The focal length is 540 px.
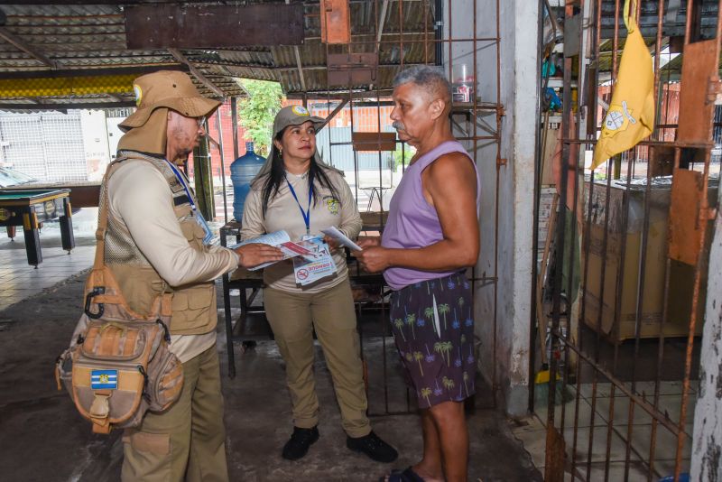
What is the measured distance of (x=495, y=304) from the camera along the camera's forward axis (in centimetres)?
351

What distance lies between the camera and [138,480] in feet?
6.84

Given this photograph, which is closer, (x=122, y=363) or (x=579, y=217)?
(x=122, y=363)

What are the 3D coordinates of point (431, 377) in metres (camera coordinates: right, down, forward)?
(0.31, 0.59, 2.35)

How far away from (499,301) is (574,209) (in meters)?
1.37

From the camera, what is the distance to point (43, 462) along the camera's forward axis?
322 centimetres

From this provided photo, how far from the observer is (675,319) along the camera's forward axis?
4652 millimetres

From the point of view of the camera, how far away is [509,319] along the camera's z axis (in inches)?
134

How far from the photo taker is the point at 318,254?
109 inches

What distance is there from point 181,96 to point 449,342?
4.84 ft

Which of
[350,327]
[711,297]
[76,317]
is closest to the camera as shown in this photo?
[711,297]

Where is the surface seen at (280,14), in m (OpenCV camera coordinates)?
(-0.74, -2.06, 4.96)

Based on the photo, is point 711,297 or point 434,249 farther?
point 434,249

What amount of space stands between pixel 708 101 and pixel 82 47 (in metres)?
7.68

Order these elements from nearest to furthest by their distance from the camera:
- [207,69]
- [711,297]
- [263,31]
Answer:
[711,297], [263,31], [207,69]

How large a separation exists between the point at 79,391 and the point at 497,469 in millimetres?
2144

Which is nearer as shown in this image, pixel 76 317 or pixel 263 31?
pixel 263 31

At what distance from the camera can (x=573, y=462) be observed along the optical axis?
2.38m

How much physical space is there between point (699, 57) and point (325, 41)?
2.34 metres

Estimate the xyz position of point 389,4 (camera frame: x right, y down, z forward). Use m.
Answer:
(0.28, -2.31, 5.31)

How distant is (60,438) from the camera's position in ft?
11.5

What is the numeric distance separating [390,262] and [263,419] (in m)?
1.88

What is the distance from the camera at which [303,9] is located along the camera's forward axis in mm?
4988
